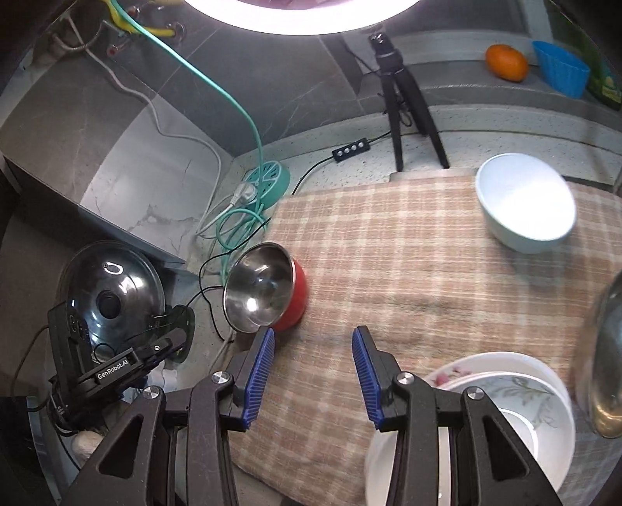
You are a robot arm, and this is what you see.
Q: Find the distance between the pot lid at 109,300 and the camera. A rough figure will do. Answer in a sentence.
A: I'd estimate 390 millimetres.
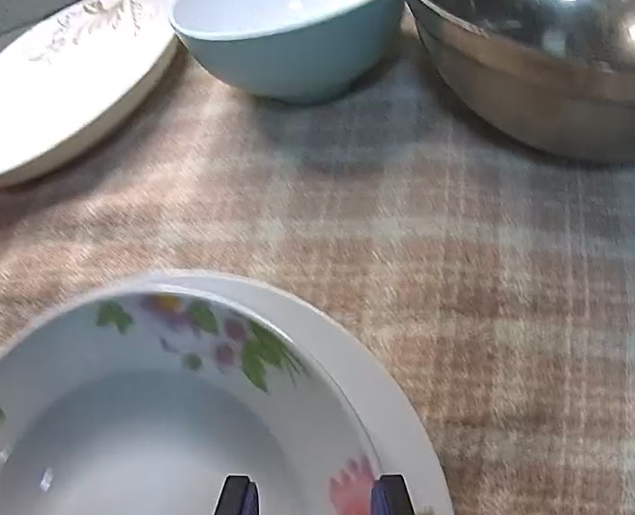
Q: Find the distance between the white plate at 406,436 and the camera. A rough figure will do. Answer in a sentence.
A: I'd estimate 151 millimetres.
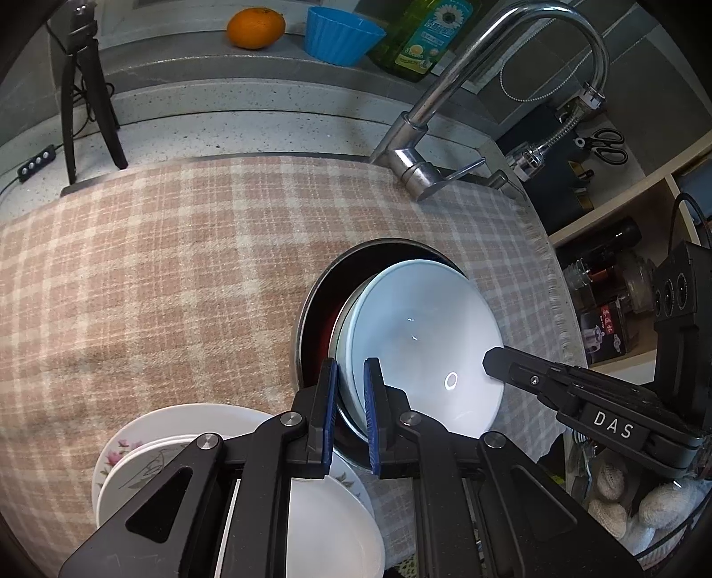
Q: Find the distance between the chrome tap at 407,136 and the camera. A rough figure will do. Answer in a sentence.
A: I'd estimate 258 millimetres.
